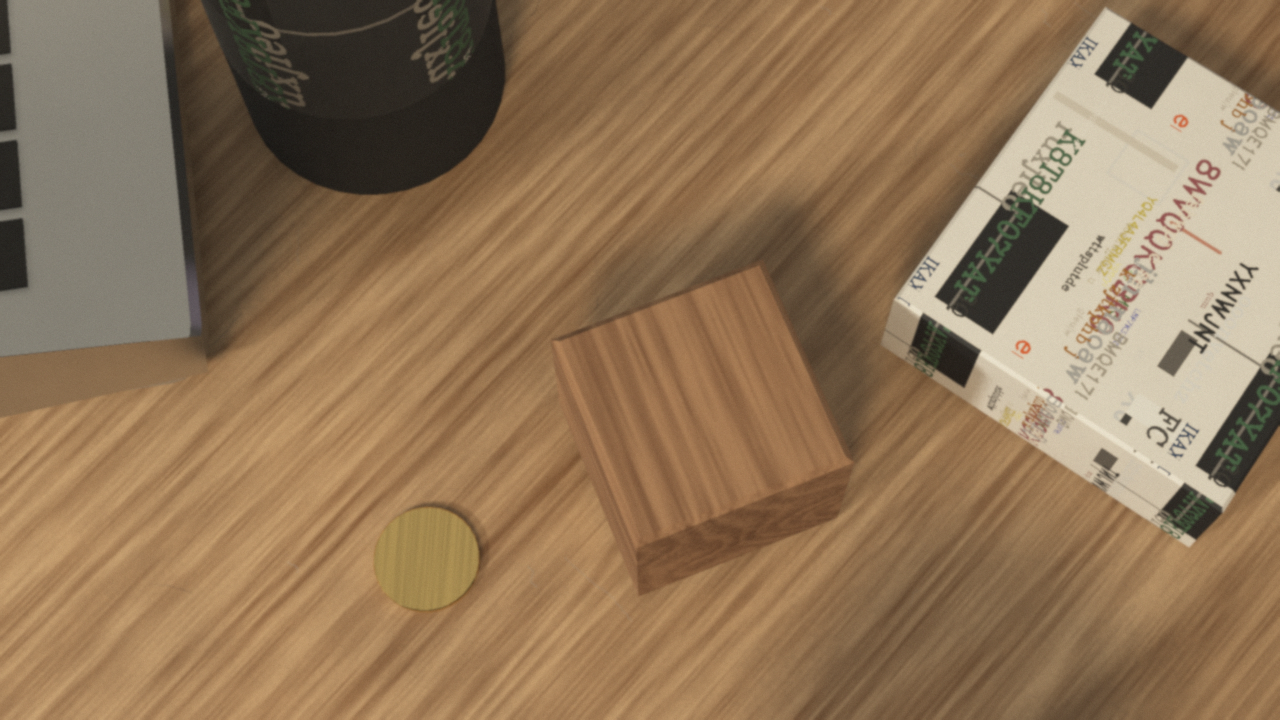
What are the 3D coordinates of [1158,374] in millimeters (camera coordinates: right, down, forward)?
(105, 3, 432)

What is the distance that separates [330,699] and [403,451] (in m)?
0.055

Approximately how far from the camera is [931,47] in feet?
1.607

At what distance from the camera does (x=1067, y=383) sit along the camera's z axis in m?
0.432

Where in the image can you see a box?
(1119, 280)

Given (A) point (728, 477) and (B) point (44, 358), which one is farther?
(A) point (728, 477)

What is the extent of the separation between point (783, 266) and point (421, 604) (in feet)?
0.359

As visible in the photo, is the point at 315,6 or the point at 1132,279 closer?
the point at 315,6

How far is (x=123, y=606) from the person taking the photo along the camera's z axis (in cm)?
44.9

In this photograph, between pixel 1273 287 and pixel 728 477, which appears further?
pixel 1273 287

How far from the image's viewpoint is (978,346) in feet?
1.426

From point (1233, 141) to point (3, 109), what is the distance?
0.880 ft

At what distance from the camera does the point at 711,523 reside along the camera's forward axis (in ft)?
1.353

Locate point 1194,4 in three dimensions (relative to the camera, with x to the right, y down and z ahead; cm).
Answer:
(12.9, -8.2, 49.3)

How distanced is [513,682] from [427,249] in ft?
0.326

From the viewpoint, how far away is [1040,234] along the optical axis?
44.2 centimetres

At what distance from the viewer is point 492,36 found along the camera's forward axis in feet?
1.504

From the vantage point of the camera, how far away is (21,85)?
476 mm
